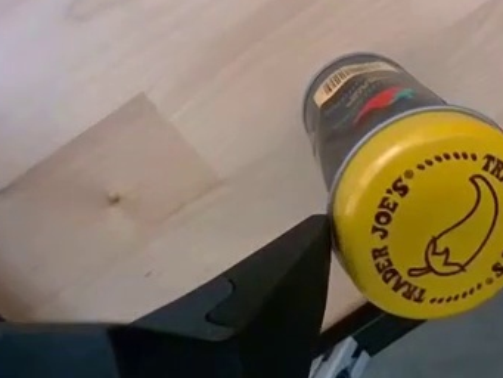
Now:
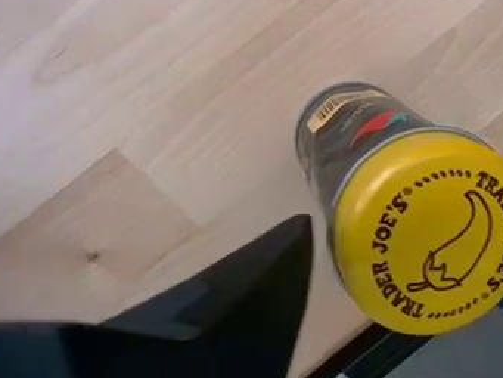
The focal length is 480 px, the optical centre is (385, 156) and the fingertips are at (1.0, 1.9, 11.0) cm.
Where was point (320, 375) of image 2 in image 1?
[331, 337]
